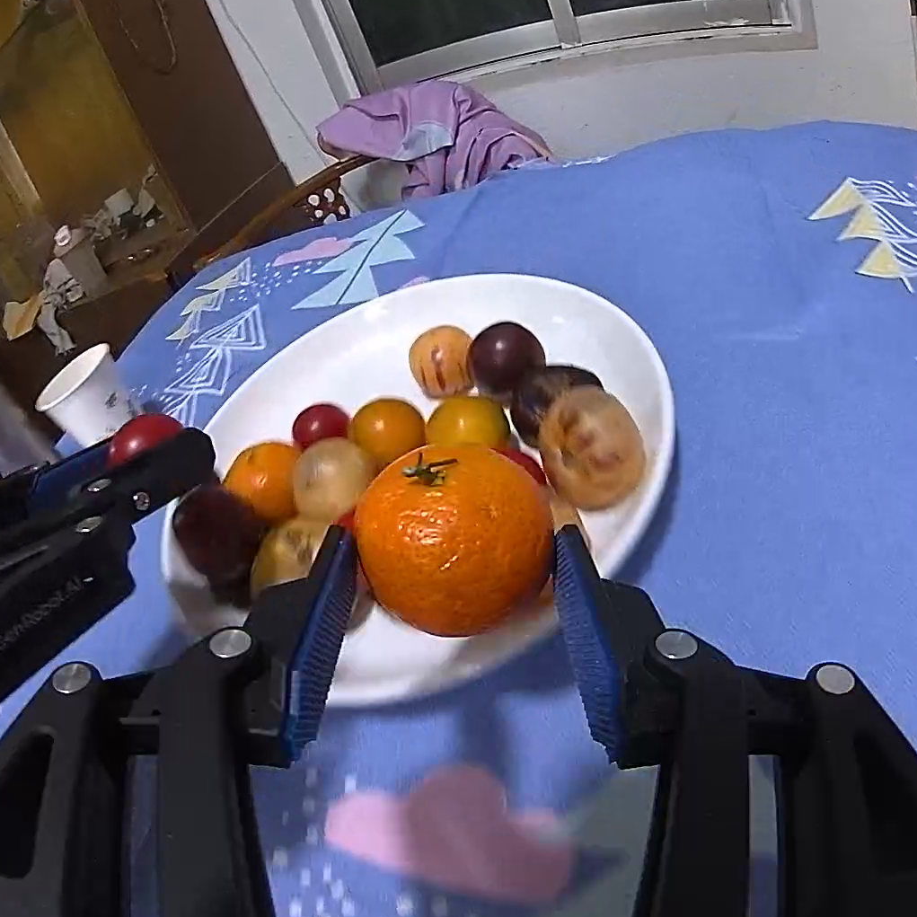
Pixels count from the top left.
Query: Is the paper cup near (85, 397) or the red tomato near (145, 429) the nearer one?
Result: the red tomato
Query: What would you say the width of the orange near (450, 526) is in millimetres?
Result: 41 mm
